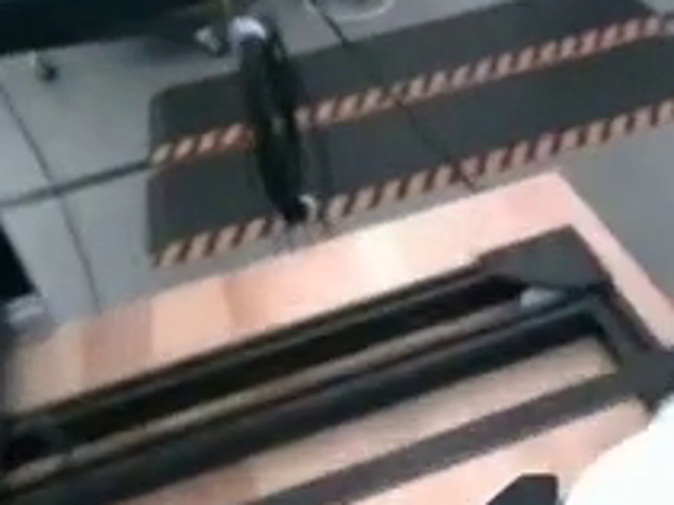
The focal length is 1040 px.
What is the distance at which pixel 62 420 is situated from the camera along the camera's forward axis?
0.566 m

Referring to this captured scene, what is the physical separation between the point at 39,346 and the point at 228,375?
14.9cm

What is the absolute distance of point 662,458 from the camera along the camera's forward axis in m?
0.094

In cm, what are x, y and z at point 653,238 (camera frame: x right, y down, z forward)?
(65.2, -3.4, 207.9)

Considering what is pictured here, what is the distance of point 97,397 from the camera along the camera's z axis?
0.578m

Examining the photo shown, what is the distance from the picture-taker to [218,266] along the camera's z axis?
2312 mm

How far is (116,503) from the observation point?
0.529 meters

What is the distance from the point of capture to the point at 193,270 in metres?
2.335

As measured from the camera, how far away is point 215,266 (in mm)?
2315

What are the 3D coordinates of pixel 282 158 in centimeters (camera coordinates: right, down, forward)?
(-5.5, -10.8, 126.8)

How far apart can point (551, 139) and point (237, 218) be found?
30.07 inches

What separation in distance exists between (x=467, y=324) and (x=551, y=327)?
46mm

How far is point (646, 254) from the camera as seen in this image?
6.697 ft

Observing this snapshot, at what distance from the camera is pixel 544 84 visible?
2783mm

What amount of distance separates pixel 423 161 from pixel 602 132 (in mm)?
443

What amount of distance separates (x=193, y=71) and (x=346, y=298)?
9.042 feet

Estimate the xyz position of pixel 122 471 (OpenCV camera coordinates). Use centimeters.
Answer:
(-9.9, 10.6, 52.8)
